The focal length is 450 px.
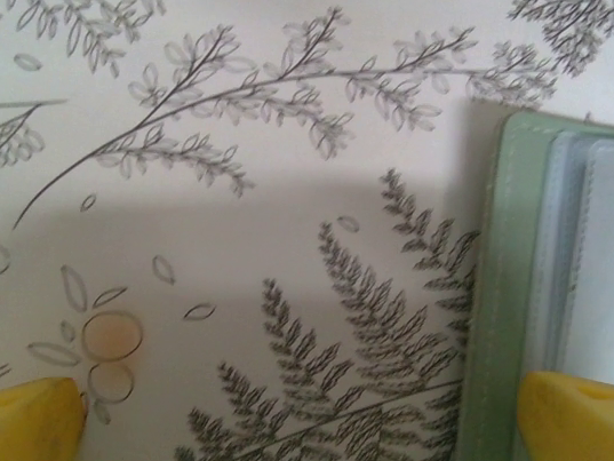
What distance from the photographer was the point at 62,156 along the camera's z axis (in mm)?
96

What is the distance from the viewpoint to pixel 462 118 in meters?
0.108

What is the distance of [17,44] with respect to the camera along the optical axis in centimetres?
9.6

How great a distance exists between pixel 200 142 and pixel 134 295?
3.7 cm

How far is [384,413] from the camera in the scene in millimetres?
102

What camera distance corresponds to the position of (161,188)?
9.8cm

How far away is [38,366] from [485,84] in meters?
0.121

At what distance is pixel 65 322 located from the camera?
9.5 centimetres

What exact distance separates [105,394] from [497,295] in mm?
90

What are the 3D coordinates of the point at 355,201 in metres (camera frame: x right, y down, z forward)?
(0.011, -0.007, 0.104)

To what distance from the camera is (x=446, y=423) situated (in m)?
0.104

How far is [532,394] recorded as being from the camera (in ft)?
0.297

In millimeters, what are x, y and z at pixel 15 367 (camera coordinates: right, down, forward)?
(-63, 30, 93)

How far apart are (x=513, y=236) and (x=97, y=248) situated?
0.093m

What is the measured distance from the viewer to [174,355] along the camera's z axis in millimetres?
97

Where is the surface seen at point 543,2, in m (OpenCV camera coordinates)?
(0.059, -0.057, 0.112)

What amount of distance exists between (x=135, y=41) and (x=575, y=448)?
11.9 cm

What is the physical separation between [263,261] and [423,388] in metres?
0.047
